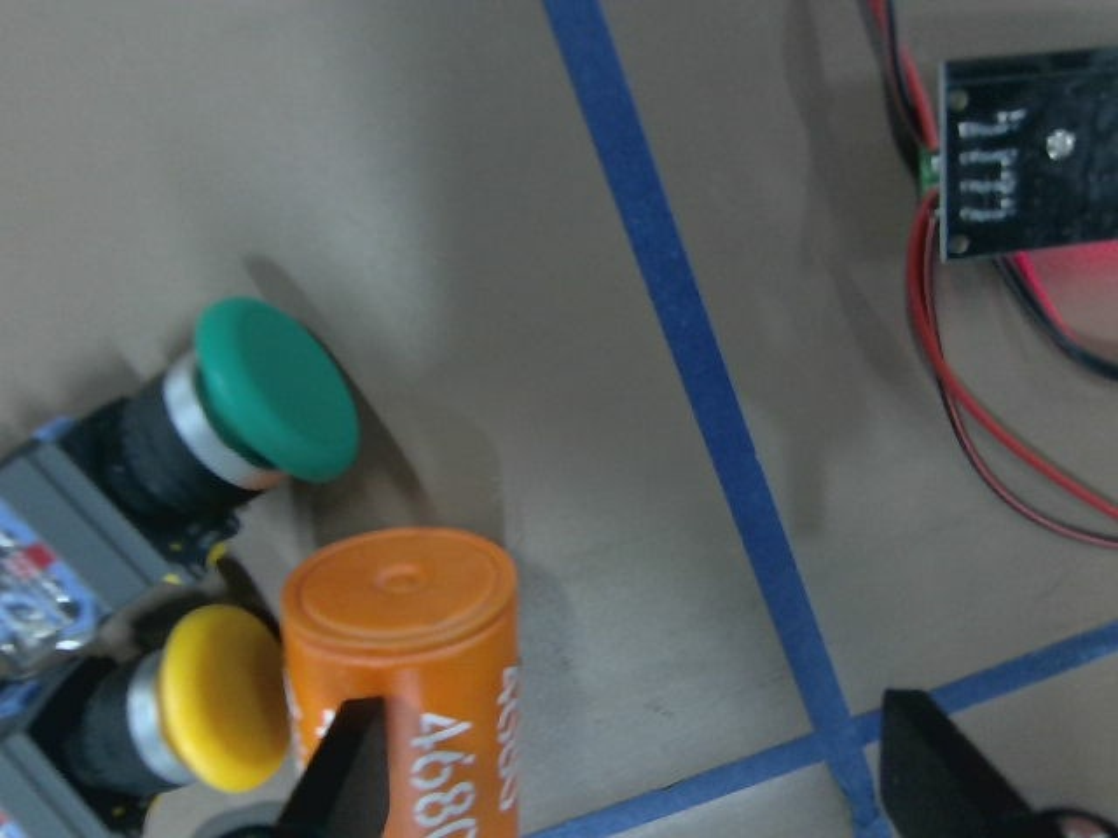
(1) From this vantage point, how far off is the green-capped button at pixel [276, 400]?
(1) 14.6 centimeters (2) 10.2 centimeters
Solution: (1)
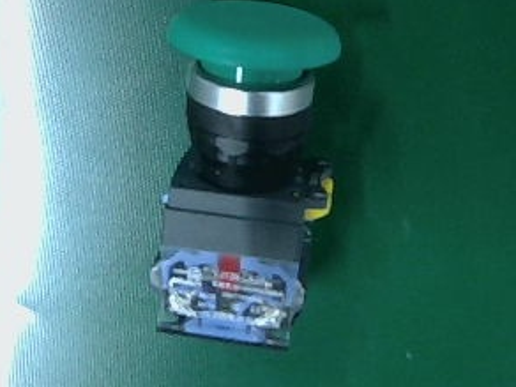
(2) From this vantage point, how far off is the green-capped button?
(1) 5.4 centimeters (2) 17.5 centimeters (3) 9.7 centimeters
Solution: (2)
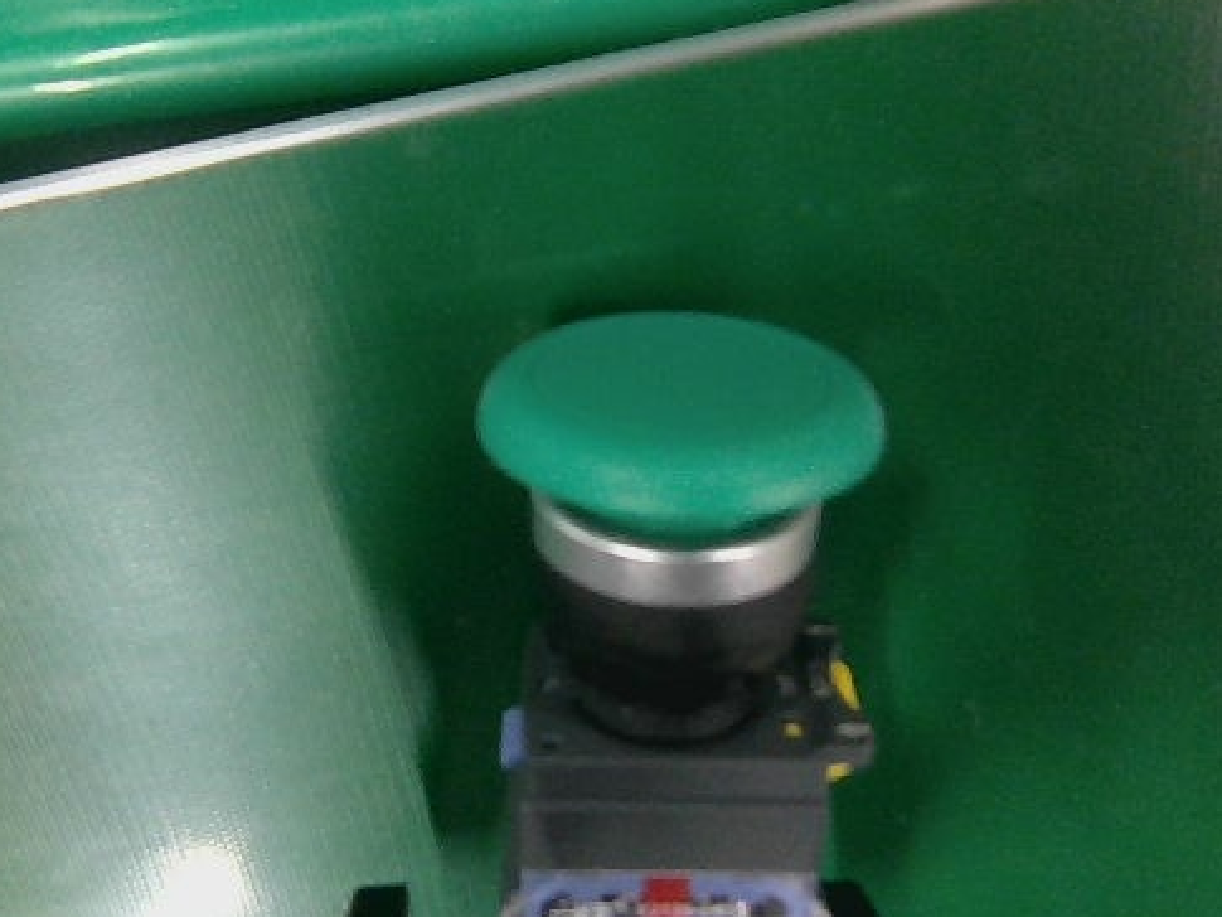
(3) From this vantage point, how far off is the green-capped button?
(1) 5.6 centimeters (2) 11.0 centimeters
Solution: (2)
